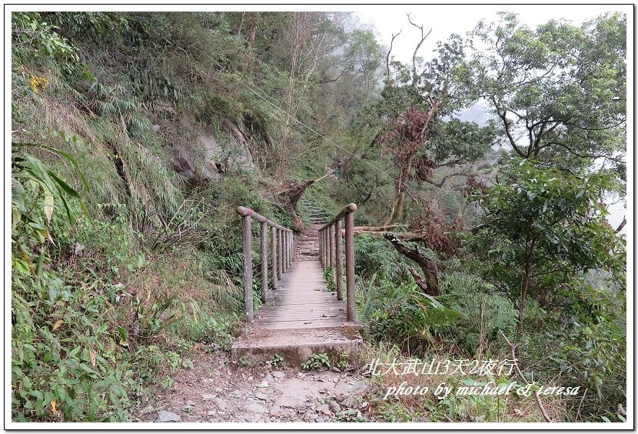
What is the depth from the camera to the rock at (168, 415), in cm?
196.5
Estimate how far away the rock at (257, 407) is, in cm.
214.5
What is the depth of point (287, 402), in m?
2.19
